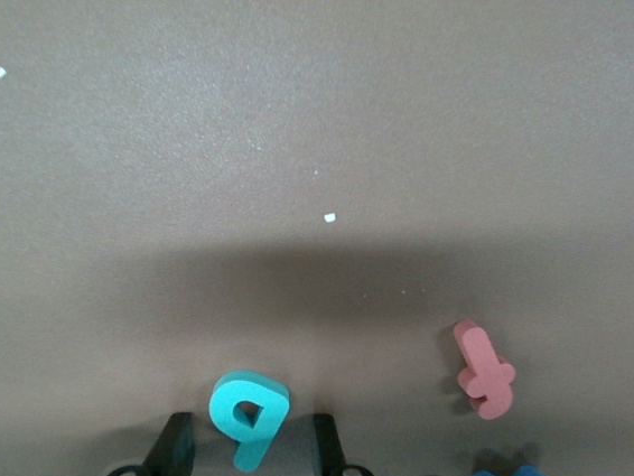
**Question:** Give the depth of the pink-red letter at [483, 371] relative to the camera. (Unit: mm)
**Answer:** Depth: 144 millimeters.

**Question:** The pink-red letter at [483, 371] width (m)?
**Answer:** It measures about 0.016 meters.

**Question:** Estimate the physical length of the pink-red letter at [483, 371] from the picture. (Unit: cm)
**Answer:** It comes to about 3.4 centimeters.

